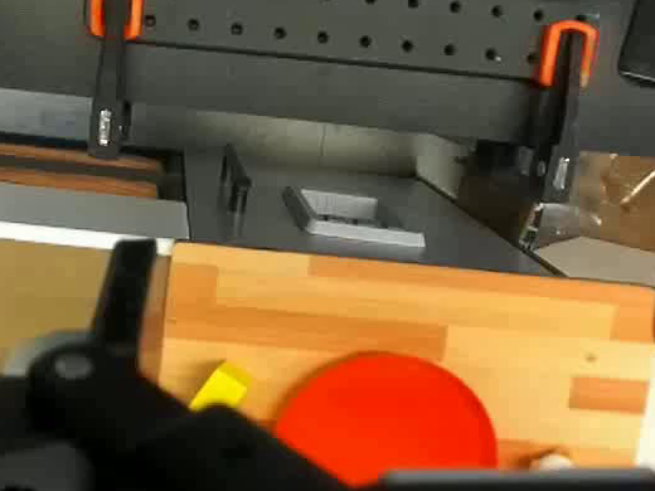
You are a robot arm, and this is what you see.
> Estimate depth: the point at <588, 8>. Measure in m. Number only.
0.597
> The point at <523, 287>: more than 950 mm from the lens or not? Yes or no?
No.
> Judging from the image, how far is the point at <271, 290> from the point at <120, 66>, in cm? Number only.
24.0
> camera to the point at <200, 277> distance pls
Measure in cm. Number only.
70.9
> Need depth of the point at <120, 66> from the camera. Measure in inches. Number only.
21.4
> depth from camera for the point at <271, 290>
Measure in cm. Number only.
72.0
